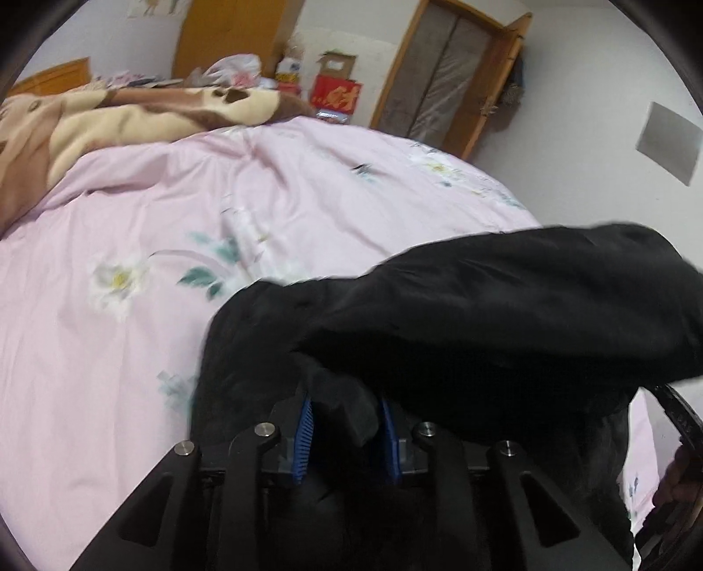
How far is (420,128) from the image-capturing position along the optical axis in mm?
2346

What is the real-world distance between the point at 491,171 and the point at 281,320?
2378 millimetres

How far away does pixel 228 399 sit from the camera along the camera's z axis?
0.446 ft

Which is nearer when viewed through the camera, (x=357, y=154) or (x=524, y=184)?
(x=357, y=154)

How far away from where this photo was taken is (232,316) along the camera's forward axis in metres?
0.17

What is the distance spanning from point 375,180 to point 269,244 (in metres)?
0.32

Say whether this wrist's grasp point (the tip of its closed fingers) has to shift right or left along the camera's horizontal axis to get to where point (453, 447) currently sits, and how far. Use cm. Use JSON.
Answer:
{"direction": "right", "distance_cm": 3.1}

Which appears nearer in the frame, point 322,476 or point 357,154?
point 322,476

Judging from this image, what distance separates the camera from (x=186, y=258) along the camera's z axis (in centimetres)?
23.2

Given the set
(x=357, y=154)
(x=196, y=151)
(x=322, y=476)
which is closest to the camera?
(x=322, y=476)

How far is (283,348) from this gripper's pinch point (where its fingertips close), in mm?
44

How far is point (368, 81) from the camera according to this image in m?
1.77

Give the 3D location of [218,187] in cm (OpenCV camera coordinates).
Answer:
(-19.6, -17.9, 34.1)

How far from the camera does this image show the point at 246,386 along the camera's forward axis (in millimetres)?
140

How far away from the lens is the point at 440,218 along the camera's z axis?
460 millimetres

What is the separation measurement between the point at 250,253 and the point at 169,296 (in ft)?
0.33

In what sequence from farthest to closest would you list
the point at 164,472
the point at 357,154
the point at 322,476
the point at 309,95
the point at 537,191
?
the point at 309,95, the point at 537,191, the point at 357,154, the point at 322,476, the point at 164,472

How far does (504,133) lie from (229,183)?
234.1cm

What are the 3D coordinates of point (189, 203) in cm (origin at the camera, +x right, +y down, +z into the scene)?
(-22.5, -14.6, 31.1)

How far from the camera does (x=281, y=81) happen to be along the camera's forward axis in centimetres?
155.3

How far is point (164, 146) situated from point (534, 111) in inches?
89.53

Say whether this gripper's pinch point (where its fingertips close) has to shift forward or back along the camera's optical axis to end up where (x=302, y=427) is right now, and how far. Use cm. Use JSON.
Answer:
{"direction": "back", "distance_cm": 4.6}

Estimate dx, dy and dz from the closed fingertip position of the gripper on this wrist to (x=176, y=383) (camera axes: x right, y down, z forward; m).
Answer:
(-0.128, 0.021, 0.034)

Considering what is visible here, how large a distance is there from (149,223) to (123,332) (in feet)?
0.58

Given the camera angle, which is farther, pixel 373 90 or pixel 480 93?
pixel 373 90

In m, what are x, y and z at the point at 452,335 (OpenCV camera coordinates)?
(0.037, 0.010, 0.092)

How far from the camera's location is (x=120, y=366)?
15.6 centimetres
